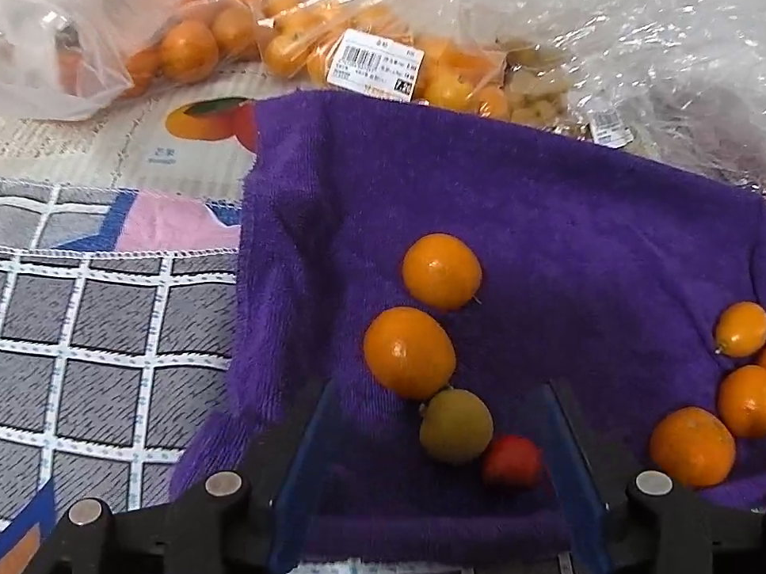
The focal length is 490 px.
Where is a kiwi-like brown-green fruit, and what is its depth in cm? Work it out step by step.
Pixel: (456, 429)
Endpoints: (422, 422), (493, 432)
Apparent span = sqrt((493 - 422)**2 + (432 - 422)**2) = 72 px
Actual span ~ 2.6 cm
Depth = focal length * actual span / apparent span = 490 * 2.6 / 72 = 17.7 cm
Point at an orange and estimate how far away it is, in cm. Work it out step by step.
Pixel: (408, 351)
Endpoints: (374, 319), (442, 386)
Apparent span = sqrt((442 - 374)**2 + (386 - 319)**2) = 95 px
Actual span ~ 3.6 cm
Depth = focal length * actual span / apparent span = 490 * 3.6 / 95 = 18.6 cm
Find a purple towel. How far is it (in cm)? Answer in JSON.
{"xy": [615, 261], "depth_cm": 27.1}
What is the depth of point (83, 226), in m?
0.190
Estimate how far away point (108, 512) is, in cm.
6.2
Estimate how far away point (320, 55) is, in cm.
27.8
